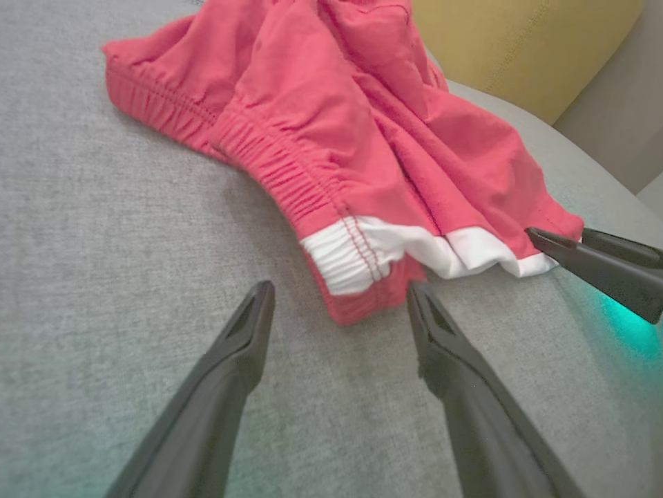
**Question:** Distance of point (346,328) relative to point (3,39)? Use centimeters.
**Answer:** Close to 20.3 cm.

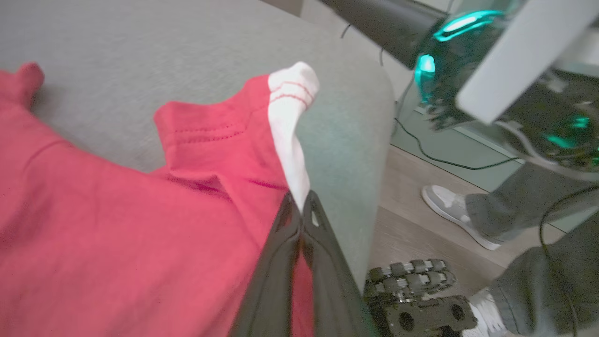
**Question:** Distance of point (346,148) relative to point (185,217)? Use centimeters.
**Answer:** Close to 16.7 cm.

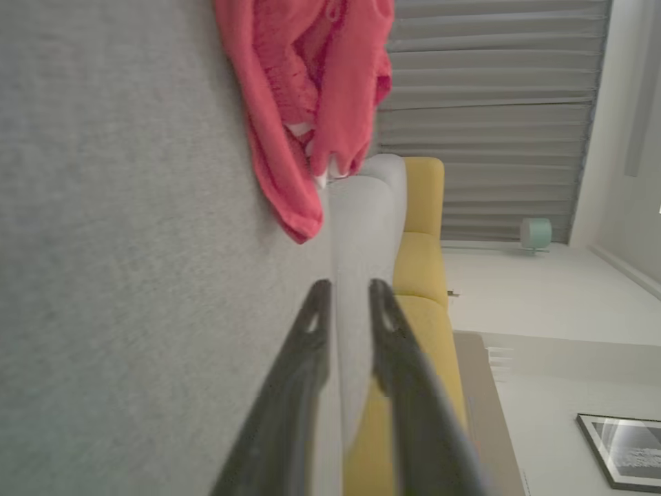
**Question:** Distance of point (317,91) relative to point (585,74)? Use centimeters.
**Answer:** Close to 403.1 cm.

